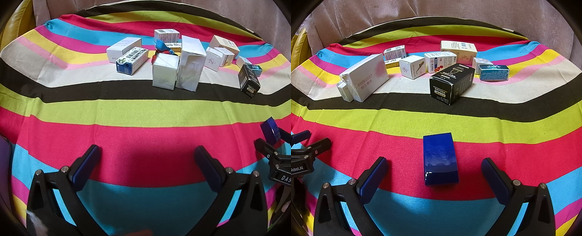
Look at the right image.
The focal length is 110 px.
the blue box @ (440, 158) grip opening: 2.8 cm
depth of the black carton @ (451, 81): 14.3 cm
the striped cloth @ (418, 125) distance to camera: 14.5 cm
